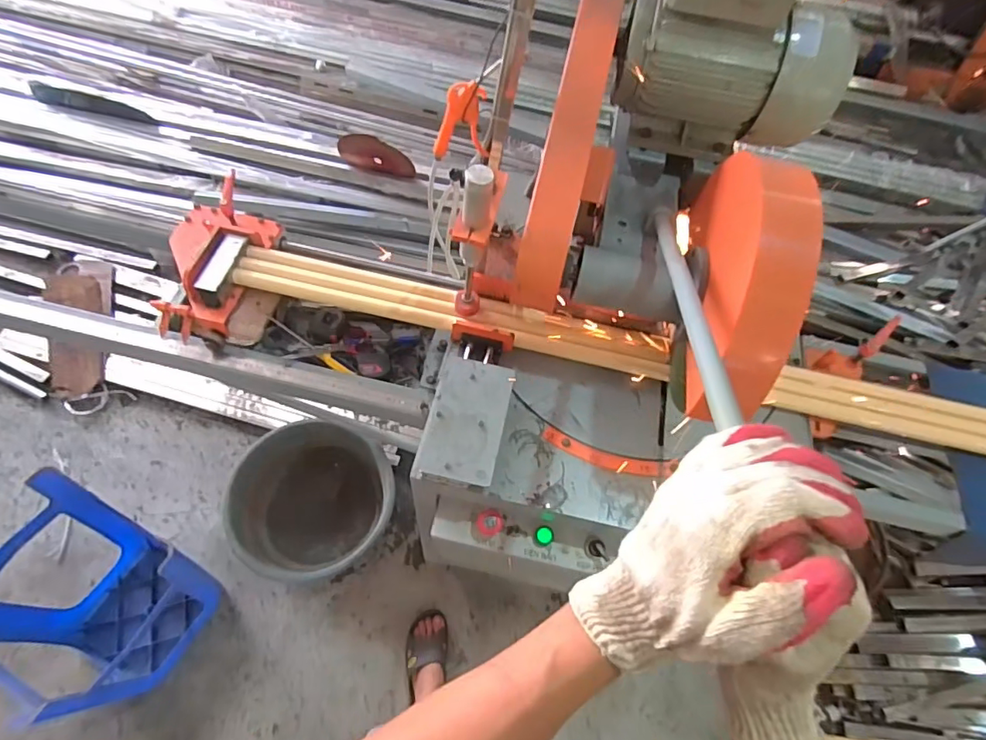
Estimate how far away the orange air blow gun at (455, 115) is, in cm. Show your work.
Endpoints: (476, 82), (476, 152)
Physical size ≈ 11.0 cm
Apparent size = 152 - 82 = 70 px
Focal length ≈ 530 px
Depth = focal length × physical size / apparent size = 530 × 11.0 / 70 = 83.3 cm
